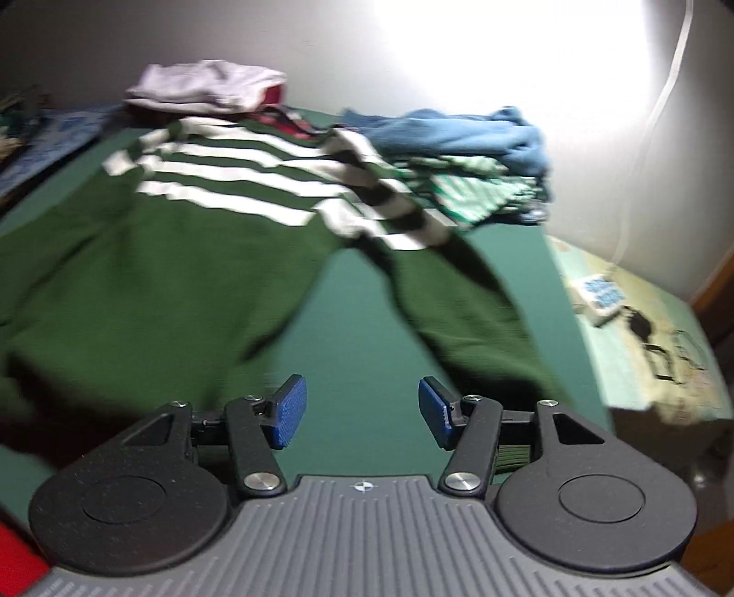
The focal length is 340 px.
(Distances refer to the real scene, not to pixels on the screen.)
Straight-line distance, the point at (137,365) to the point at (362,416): 0.162 m.
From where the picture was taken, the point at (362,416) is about 0.225 m away.
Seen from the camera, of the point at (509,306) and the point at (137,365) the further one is the point at (509,306).
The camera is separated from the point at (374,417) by 0.226 m.
